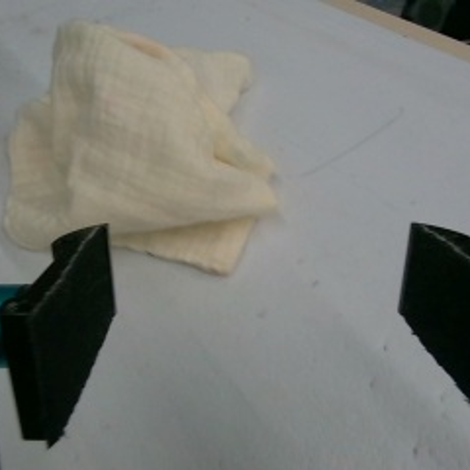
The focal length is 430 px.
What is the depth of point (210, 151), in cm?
20.8
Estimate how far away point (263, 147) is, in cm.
27.9
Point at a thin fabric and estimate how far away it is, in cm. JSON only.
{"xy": [134, 159], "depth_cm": 19.5}
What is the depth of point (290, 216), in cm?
23.7
